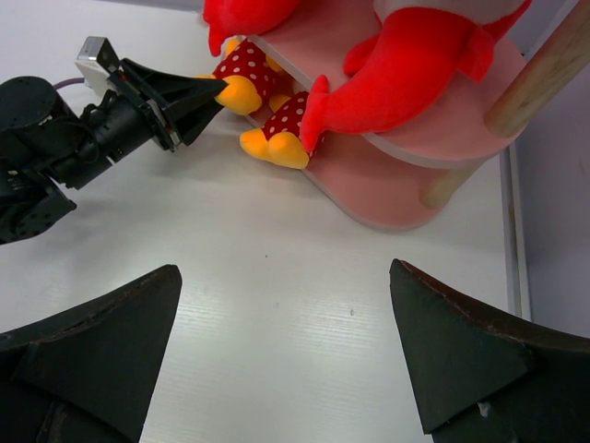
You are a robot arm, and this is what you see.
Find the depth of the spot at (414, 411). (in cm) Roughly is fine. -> 41 centimeters.
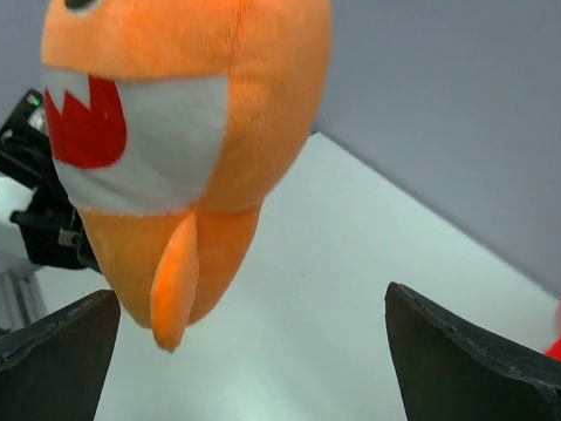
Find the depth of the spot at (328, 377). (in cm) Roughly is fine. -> 66 centimeters.
